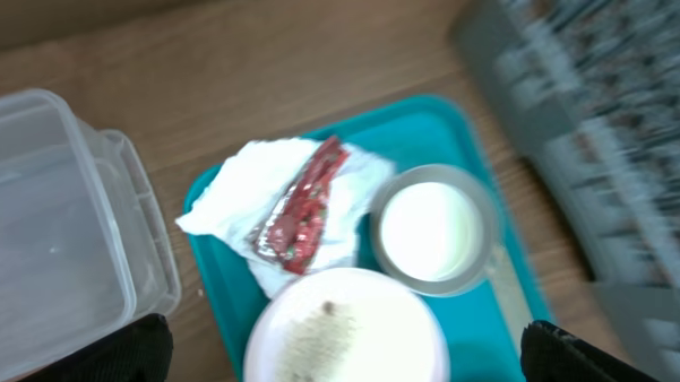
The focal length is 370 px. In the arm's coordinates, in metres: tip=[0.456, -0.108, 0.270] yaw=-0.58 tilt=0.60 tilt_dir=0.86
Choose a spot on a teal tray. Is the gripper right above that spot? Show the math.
Teal tray: at (416, 131)
Where the gripper would land: (323, 277)
Gap right in the image ~ 0.099 m
Gap up in the image ~ 0.154 m
Image right, in the arm's axes = (cos(yaw), sin(yaw)) = (cos(-0.58), sin(-0.58)) = (0.836, -0.548)
Image up, in the arm's axes = (-sin(yaw), cos(yaw)) = (0.548, 0.836)
Move = gap right * image right + gap up * image up = 0.099 * (0.836, -0.548) + 0.154 * (0.548, 0.836) = (0.167, 0.074) m
Target = tip + move = (0.456, -0.108) + (0.167, 0.074) = (0.623, -0.034) m
Distance to move = sqrt(0.167**2 + 0.074**2) = 0.183 m
Lined up (within 0.02 m)? 0.183 >= 0.02, so no
